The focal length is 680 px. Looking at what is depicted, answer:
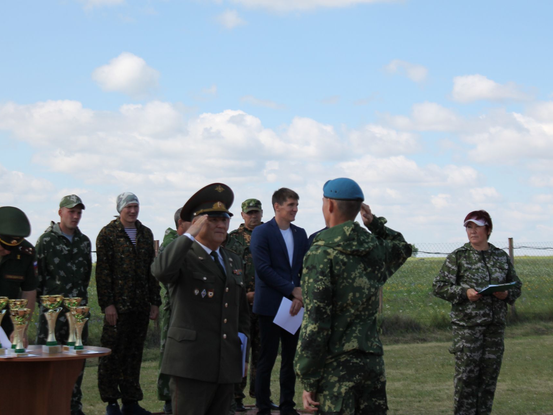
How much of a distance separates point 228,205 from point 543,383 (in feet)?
19.9

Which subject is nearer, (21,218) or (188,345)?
(188,345)

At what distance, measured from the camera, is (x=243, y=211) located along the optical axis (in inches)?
312

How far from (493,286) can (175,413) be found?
328 cm

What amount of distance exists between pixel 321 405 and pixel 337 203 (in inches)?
43.7

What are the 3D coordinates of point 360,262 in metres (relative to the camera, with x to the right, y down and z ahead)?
(0.46, 0.30, 3.74)

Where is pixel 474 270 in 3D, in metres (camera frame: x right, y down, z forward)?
(1.91, 0.61, 6.53)

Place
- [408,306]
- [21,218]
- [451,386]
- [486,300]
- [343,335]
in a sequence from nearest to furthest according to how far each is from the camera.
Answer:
[343,335]
[21,218]
[486,300]
[451,386]
[408,306]

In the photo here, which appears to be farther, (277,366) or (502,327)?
(277,366)

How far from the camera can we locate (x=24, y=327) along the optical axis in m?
4.84

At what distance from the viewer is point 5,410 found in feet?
15.8

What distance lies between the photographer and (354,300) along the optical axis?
144 inches

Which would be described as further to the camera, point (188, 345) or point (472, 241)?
point (472, 241)

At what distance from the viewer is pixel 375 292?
3.78 meters

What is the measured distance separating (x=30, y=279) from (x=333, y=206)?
9.75 ft

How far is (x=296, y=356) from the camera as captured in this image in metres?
3.68

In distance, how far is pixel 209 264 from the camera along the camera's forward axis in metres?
4.34

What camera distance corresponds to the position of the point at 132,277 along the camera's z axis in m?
6.86

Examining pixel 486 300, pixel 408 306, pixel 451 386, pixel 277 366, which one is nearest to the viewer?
pixel 486 300

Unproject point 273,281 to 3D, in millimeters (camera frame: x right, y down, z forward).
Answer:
(-25, 704, 6457)

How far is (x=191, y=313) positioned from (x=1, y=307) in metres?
1.50

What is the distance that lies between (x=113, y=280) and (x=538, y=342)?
8631mm

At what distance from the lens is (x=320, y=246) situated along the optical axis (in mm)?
3732
